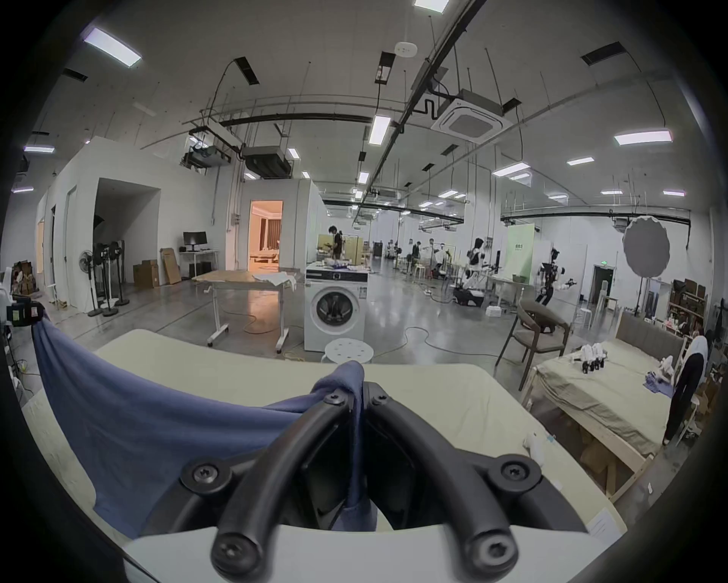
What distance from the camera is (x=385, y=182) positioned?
332.69 inches

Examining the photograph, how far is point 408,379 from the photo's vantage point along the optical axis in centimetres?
85.1

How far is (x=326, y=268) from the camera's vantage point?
1990 mm

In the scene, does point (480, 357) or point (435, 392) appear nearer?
point (435, 392)

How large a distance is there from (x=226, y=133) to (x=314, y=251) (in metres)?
4.88

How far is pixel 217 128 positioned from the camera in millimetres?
2795

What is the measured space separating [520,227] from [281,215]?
22.604 ft

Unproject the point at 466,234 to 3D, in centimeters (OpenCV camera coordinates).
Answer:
(347.5, -195.2, 662.7)

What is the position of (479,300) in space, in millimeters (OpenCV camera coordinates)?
(2638, 185, 4482)

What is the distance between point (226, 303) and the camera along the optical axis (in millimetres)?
3275

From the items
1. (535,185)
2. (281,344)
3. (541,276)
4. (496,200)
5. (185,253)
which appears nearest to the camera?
(281,344)

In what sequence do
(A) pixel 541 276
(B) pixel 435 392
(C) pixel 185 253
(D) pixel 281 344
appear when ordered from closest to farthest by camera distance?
(B) pixel 435 392 → (D) pixel 281 344 → (A) pixel 541 276 → (C) pixel 185 253

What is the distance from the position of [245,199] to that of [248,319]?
5.19 meters

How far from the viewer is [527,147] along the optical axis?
4755mm

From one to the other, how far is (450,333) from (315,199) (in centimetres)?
636.3

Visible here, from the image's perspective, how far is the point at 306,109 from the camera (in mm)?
4621

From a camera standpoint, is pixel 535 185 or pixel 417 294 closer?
pixel 417 294

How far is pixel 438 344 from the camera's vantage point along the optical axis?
2.54m

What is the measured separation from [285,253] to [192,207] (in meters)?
3.33

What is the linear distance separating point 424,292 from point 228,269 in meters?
5.95

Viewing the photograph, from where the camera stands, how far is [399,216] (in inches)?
316.83

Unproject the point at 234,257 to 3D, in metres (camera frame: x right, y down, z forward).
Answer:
(-4.248, -1.112, 6.171)

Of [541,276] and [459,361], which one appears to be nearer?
[459,361]
